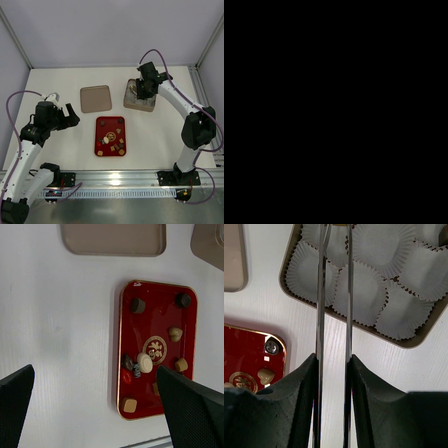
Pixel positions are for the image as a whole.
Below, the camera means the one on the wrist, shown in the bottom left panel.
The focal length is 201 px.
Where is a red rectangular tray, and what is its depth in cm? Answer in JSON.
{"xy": [160, 319], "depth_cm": 37.3}
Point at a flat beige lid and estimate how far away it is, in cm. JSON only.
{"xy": [113, 237], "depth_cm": 32.2}
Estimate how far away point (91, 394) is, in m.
0.335
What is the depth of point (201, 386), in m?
0.102
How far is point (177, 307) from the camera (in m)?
0.383
